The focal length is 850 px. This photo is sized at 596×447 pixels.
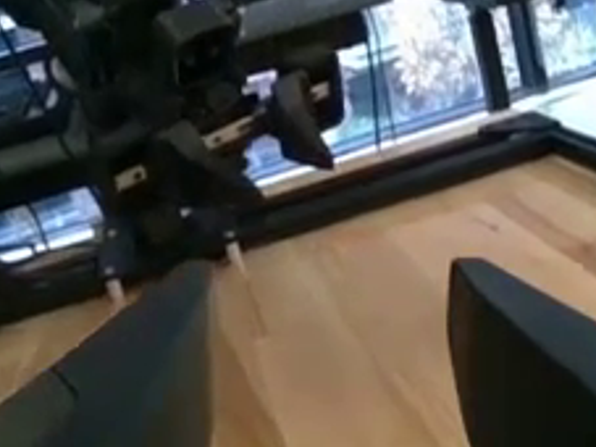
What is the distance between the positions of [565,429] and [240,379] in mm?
481

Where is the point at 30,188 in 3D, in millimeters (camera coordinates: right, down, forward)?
(-337, -45, 1060)

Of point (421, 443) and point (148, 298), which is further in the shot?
point (421, 443)

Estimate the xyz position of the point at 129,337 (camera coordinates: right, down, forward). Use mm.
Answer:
(-16, 11, 82)

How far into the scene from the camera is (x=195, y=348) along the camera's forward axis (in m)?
0.09

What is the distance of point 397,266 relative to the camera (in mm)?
644

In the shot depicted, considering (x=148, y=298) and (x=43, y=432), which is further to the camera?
(x=148, y=298)

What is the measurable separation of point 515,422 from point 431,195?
2.239 feet

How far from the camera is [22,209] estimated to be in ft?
3.55

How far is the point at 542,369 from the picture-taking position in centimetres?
8.0

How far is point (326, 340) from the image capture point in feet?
1.86

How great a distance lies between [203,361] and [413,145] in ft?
2.62

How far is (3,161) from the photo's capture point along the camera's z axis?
3.522 ft

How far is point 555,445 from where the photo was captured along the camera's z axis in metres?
0.08

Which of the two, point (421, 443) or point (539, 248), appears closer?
point (421, 443)

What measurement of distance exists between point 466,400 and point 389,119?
12.117ft

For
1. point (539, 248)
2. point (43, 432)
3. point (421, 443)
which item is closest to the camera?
point (43, 432)

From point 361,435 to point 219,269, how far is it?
0.963 feet

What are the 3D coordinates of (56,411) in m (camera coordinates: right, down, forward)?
(-0.019, 0.015, 0.067)

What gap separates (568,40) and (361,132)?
1022 mm

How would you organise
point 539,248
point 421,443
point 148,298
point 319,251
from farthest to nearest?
1. point 319,251
2. point 539,248
3. point 421,443
4. point 148,298

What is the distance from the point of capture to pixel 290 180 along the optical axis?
2.815ft

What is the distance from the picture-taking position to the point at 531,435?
84 mm
